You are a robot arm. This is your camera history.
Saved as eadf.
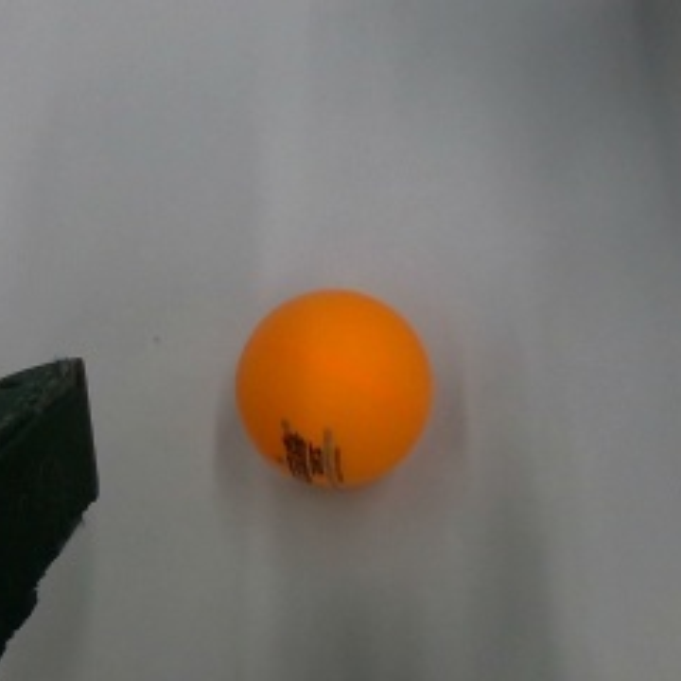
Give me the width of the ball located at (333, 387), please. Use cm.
Roughly 4 cm.
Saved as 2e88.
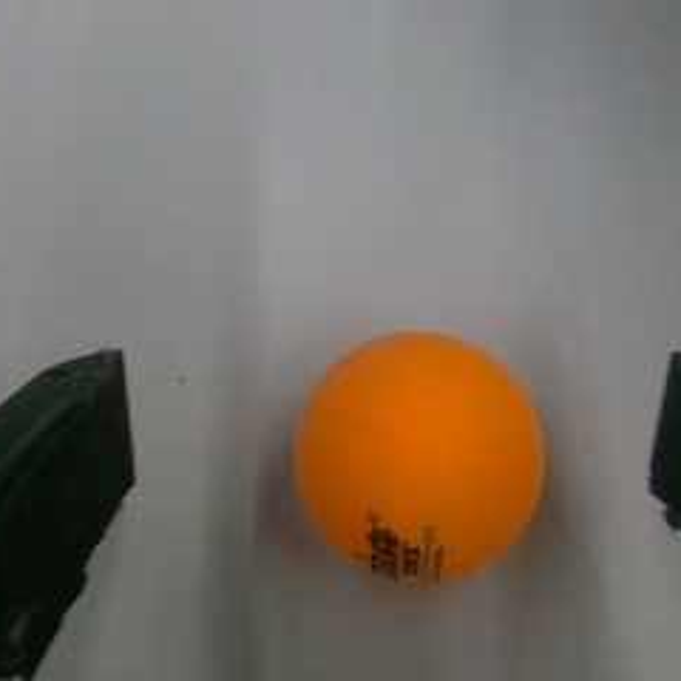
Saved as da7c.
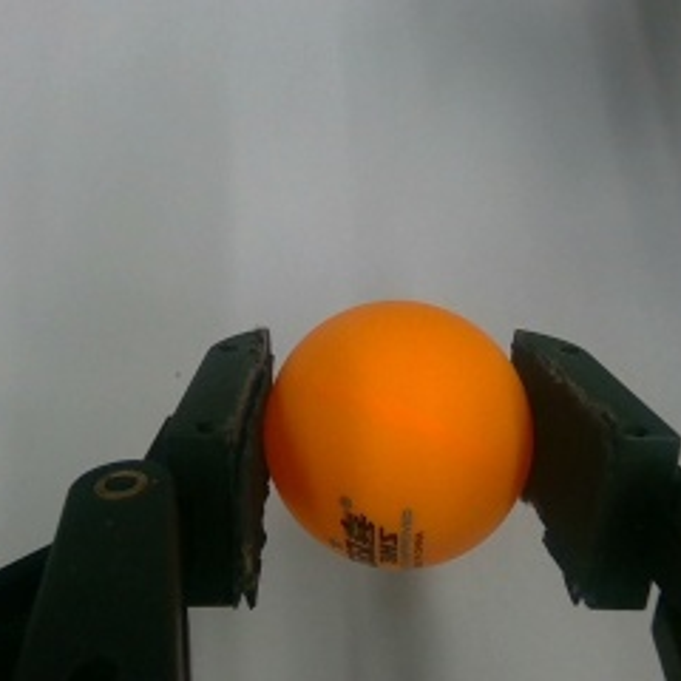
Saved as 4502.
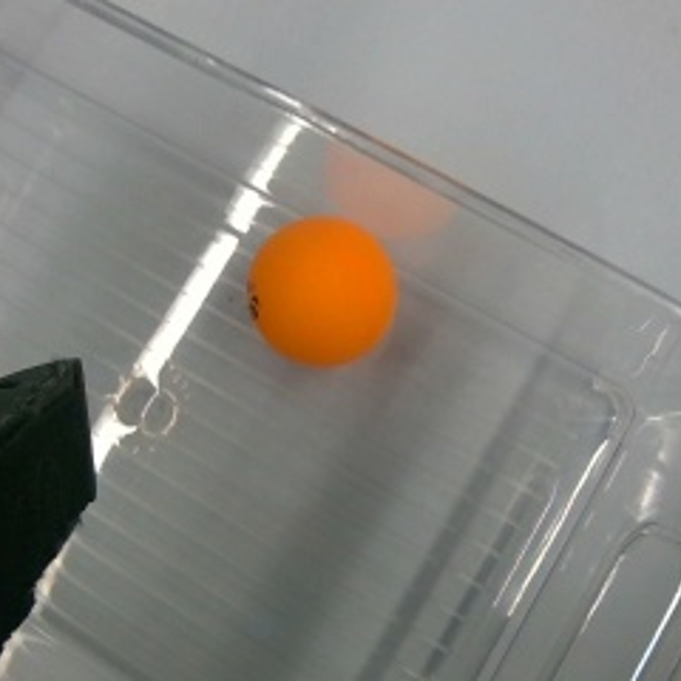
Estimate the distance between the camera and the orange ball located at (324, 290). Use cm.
Maybe 15 cm.
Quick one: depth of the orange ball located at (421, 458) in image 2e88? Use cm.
It's 9 cm away.
